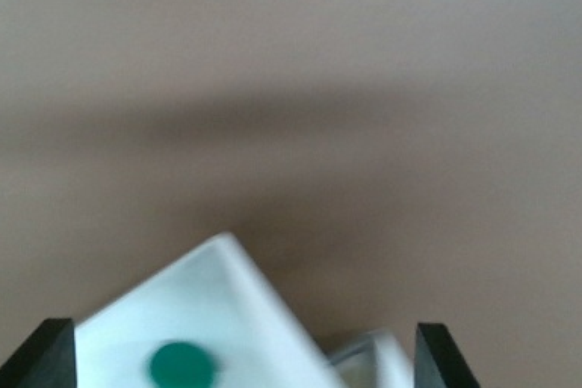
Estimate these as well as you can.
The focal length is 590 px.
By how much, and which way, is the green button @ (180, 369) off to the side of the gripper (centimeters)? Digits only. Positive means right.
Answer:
-4.5
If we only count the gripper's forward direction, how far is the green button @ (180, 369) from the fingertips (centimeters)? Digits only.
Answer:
13.5
